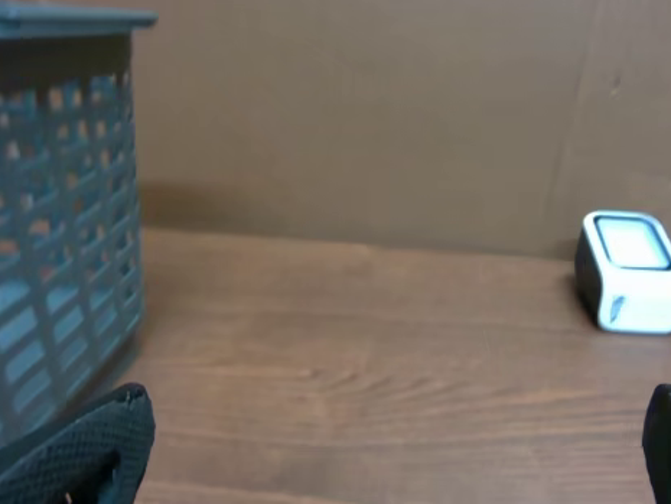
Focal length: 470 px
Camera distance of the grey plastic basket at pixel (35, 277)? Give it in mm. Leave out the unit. 267
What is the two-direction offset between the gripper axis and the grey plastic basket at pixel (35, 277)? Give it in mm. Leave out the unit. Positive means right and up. [-205, -62]
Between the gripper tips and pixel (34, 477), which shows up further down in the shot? pixel (34, 477)
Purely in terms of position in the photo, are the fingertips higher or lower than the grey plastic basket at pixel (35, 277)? lower
